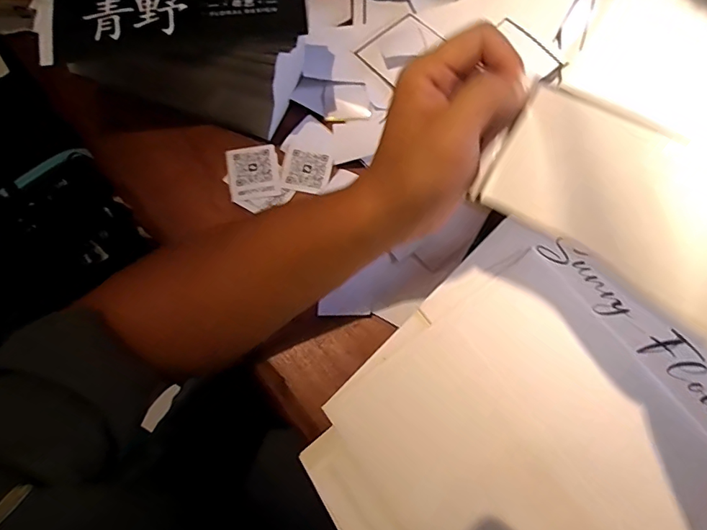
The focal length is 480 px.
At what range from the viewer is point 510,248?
0.371 metres

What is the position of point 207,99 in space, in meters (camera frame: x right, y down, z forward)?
(-0.128, -0.146, 0.423)

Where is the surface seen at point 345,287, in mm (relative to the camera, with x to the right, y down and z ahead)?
(-6, 19, 409)

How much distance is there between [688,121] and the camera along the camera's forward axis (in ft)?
1.430

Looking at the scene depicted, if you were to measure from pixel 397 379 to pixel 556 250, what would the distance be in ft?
0.518

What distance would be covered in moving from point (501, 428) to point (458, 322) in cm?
7.8

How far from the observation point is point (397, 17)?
19.57 inches

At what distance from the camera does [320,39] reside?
19.22 inches

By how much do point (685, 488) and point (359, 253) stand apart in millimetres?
267

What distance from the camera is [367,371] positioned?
35.7 centimetres

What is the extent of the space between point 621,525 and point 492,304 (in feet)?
0.536

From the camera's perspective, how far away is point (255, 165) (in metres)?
0.447

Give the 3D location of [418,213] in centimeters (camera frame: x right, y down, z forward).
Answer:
(4.0, -3.1, 29.5)

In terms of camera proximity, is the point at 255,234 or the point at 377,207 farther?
the point at 255,234

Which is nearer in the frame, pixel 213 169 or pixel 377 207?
pixel 377 207

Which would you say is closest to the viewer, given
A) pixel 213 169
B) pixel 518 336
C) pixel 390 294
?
pixel 518 336

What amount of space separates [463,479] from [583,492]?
0.253ft

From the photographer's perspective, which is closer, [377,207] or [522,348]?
[377,207]

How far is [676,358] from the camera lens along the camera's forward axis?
0.340 m

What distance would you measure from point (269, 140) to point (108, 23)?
0.513 ft

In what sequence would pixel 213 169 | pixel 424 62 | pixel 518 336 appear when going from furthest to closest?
pixel 213 169
pixel 518 336
pixel 424 62

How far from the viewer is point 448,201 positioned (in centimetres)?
28.8

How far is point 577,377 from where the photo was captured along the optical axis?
0.330m
